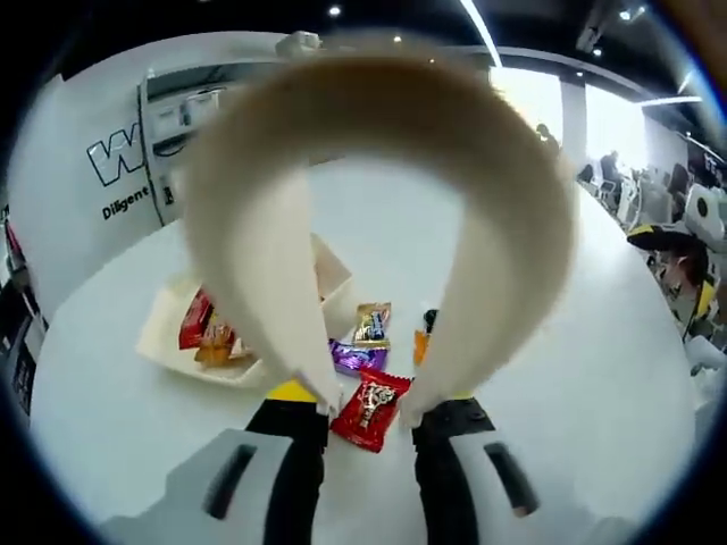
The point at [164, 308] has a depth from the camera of 17.1 cm.
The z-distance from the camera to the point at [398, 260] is 25.9 cm.
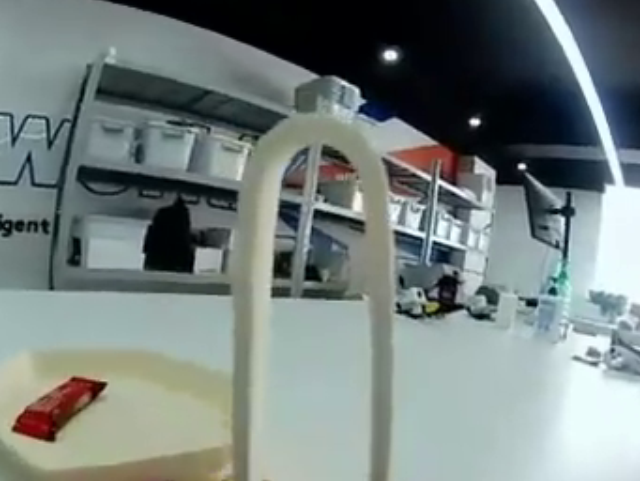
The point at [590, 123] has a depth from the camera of 363.1 cm.
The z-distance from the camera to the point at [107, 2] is 211.9 cm.
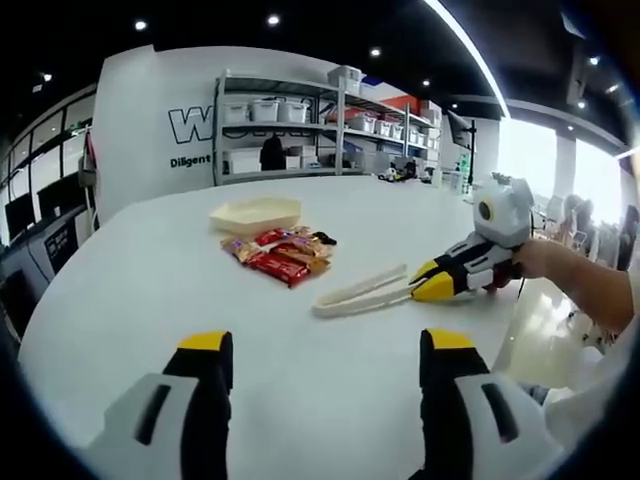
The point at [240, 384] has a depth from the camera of 12.2 cm.
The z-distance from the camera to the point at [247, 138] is 237.6 cm.
